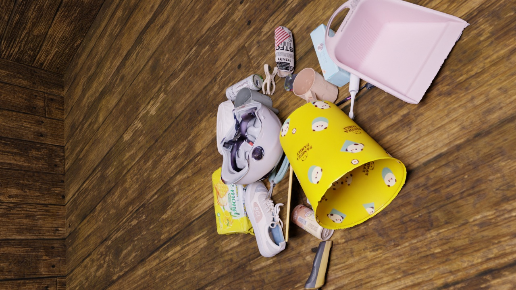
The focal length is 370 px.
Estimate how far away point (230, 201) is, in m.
1.207
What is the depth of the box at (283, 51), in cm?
121.4
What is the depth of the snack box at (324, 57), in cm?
105.2
